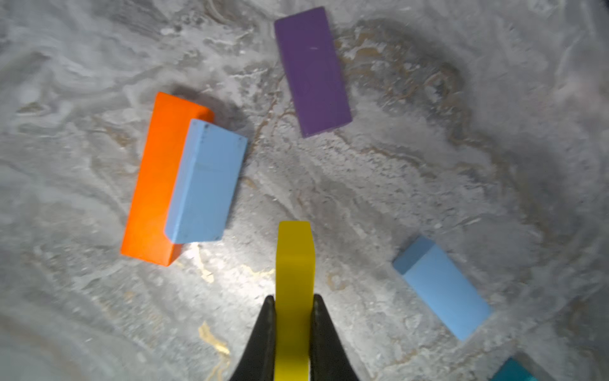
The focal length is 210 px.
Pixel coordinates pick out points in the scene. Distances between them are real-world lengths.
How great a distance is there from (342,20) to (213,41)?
0.080 metres

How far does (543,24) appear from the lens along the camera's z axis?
143 mm

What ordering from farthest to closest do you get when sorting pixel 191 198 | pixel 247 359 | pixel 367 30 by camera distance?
pixel 367 30 → pixel 191 198 → pixel 247 359

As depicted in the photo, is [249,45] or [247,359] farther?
[249,45]

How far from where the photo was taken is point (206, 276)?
0.453 ft

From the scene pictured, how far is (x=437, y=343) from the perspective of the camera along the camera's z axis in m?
0.154

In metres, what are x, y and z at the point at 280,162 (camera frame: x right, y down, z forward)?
(-0.010, -0.015, 0.135)

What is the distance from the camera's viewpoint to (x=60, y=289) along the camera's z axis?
0.135m

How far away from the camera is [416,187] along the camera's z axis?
0.472 feet

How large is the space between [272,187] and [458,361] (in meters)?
0.180

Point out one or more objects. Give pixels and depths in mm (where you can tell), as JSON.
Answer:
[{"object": "teal block", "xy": [514, 370], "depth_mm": 153}, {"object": "purple block", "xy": [313, 72], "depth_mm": 119}, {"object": "orange block", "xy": [154, 184], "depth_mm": 120}, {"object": "yellow block", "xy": [293, 260]}, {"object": "light blue block", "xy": [206, 184], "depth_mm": 115}]

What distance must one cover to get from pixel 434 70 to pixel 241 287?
0.599 feet

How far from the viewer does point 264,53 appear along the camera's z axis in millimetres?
129

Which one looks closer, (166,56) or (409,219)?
(166,56)

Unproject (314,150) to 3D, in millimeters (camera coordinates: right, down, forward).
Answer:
(11, -22, 136)

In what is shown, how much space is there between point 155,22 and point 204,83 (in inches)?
1.60

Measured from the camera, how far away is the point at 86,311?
137 mm

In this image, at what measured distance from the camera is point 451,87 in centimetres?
14.1
